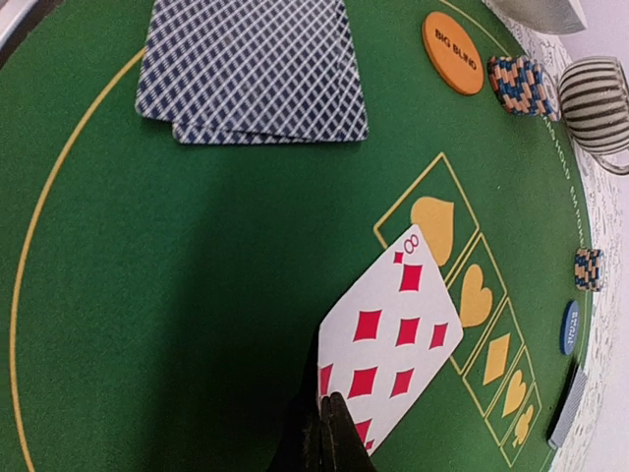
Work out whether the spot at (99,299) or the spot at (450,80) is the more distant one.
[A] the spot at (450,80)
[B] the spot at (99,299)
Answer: A
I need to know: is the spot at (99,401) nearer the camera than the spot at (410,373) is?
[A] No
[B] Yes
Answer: B
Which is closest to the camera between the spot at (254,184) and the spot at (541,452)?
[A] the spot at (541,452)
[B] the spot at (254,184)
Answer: B
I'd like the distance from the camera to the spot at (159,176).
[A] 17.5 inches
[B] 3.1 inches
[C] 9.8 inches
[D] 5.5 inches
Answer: B
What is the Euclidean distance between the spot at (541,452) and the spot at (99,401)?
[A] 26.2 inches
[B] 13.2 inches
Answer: B
